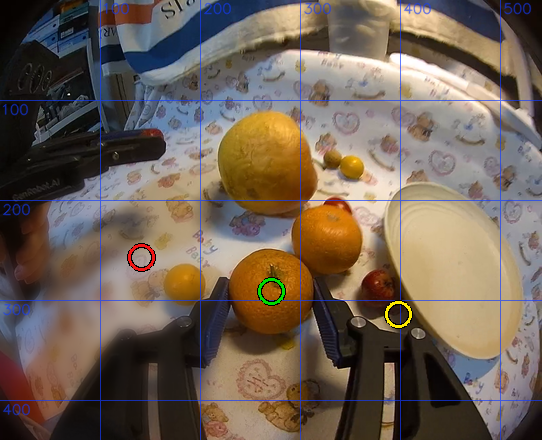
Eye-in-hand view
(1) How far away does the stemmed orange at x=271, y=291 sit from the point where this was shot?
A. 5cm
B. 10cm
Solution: B
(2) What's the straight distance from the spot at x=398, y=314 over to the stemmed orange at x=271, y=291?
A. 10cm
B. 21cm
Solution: A
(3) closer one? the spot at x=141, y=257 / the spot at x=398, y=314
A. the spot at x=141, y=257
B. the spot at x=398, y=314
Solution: B
